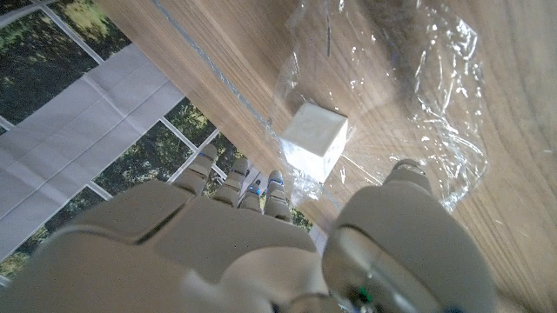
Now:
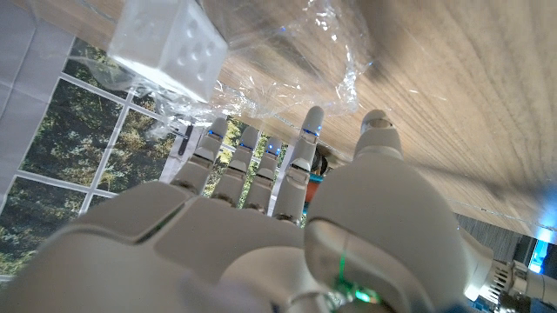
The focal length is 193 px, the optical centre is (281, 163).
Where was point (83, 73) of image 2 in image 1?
[176, 121]
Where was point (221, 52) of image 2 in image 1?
[339, 151]
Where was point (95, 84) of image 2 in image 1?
[181, 131]
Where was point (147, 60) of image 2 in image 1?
[312, 150]
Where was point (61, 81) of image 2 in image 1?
[159, 122]
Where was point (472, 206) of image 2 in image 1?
out of view
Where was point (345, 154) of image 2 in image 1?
hidden
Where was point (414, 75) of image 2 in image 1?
[505, 213]
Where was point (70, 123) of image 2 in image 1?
[149, 154]
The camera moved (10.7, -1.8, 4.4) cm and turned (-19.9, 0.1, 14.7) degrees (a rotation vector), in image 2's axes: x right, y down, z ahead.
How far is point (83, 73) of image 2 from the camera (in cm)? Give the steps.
In image 1: (176, 121)
Lens distortion: small, but non-square pixels can throw off triangulation
Depth ~ 41.1 cm
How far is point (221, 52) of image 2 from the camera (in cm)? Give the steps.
In image 1: (339, 151)
Lens distortion: small, but non-square pixels can throw off triangulation
Depth ~ 17.2 cm
